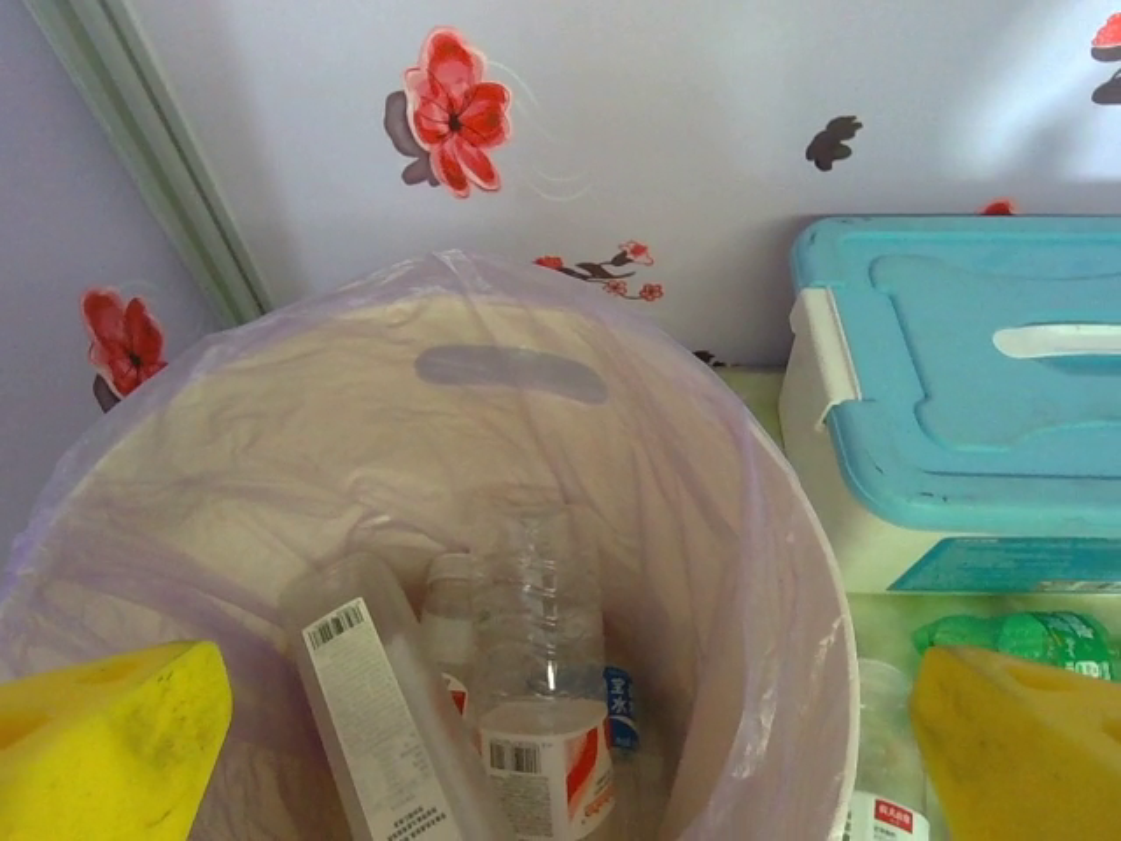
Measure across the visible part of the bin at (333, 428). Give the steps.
True size: about 25.9 cm
Edge pixels: (16, 544), (827, 547)
Size in the image = sqrt((827 - 16)^2 + (547 - 544)^2) = 811 px
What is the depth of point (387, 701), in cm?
31.0
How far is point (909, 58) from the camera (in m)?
0.433
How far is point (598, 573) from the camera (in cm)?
39.0
